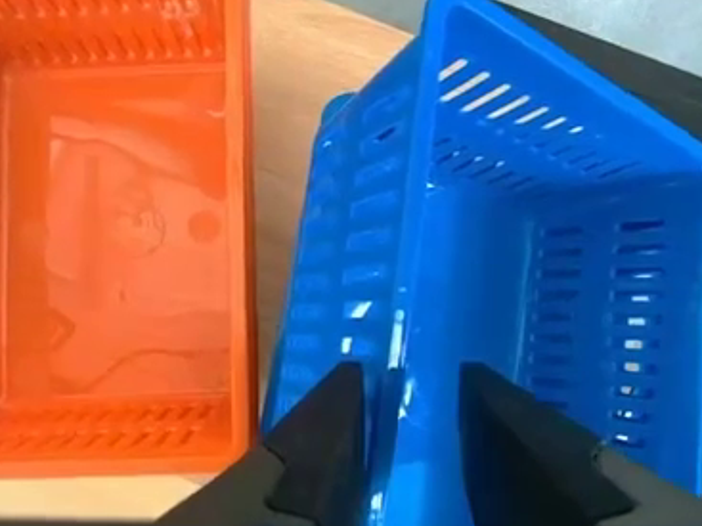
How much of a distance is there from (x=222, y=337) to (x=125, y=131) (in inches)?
3.36

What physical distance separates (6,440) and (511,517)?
0.538ft

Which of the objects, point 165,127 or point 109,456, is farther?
point 165,127

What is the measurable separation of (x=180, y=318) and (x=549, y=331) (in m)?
0.134

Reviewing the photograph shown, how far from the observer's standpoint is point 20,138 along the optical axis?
0.745 feet

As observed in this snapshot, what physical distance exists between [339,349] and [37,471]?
3.83 inches

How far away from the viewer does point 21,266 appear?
0.223 metres

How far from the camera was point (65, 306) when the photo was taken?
22.1cm

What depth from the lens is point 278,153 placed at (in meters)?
0.250

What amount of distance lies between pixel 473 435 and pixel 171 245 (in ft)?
0.524

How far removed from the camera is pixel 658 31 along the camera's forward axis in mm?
1208

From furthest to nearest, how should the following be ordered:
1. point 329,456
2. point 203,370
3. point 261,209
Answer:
point 261,209
point 203,370
point 329,456

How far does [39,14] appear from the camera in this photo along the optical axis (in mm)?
208

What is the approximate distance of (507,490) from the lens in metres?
0.079

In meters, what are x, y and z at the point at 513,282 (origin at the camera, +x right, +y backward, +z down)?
(0.061, -0.229, 0.007)

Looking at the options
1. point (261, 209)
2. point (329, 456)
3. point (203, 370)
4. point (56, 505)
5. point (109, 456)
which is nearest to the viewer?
point (329, 456)

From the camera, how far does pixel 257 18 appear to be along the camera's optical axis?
0.257 metres

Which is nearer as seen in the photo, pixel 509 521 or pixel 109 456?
pixel 509 521

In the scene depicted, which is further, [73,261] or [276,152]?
[276,152]

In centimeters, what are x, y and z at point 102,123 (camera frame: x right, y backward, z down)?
(-9.3, -22.8, -5.2)

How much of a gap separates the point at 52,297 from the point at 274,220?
3.43 inches

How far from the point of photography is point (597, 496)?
60 millimetres

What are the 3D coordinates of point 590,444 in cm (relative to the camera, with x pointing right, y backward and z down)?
(2.8, -7.1, 2.1)
